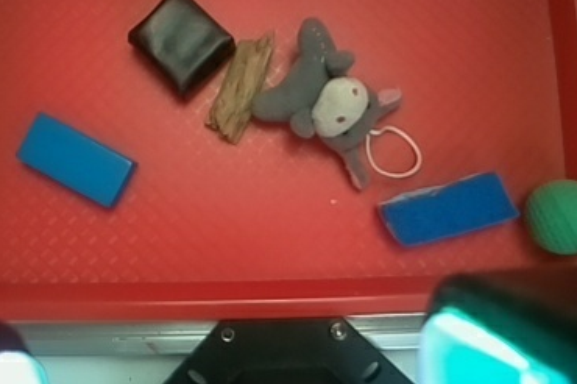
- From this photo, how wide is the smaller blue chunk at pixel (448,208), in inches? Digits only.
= 1.1
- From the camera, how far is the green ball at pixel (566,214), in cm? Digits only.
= 25.8
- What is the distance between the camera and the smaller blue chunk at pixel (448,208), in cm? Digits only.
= 27.4
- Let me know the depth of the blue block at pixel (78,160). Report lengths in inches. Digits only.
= 11.0
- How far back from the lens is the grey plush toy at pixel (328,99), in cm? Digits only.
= 27.1
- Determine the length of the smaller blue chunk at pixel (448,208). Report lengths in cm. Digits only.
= 6.8
